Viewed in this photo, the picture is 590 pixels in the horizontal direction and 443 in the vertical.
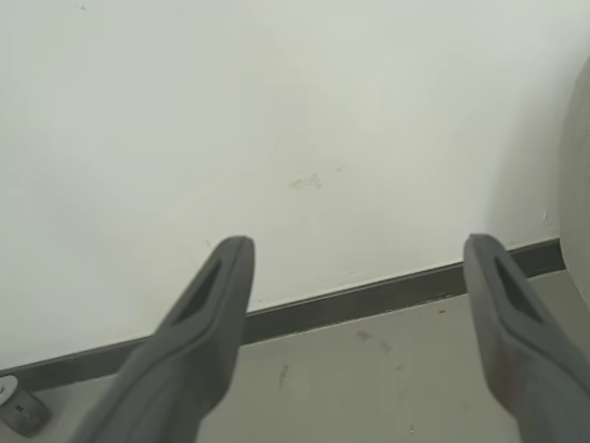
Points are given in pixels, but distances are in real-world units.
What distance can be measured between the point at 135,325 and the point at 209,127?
1.036ft

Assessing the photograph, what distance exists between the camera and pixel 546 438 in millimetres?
66

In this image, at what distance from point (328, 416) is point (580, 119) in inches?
15.91

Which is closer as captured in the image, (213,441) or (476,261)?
(476,261)

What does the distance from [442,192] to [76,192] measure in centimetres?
38.1

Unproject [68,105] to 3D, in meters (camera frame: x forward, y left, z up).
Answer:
(0.529, 0.205, 0.106)

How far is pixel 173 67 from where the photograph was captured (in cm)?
49.7

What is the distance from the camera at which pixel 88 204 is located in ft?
1.970

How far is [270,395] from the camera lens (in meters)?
0.641

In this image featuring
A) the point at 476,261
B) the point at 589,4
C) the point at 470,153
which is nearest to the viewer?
the point at 476,261

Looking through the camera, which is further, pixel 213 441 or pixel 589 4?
pixel 213 441

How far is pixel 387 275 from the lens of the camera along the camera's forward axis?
2.085 feet

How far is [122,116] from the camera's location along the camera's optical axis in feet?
1.743

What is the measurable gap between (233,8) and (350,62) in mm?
106

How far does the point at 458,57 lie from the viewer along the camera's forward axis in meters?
0.462

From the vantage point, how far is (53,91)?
522 millimetres

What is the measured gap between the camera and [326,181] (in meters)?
0.558

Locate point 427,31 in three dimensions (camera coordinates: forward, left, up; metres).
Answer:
(0.452, -0.114, 0.164)

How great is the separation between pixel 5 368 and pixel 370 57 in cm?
66.2

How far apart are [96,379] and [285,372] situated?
0.910 feet

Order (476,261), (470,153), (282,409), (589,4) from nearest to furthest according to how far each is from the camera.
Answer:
(476,261)
(589,4)
(470,153)
(282,409)

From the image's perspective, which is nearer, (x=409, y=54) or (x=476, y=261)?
(x=476, y=261)

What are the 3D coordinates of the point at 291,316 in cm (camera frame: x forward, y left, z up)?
(68.4, 0.3, -12.1)
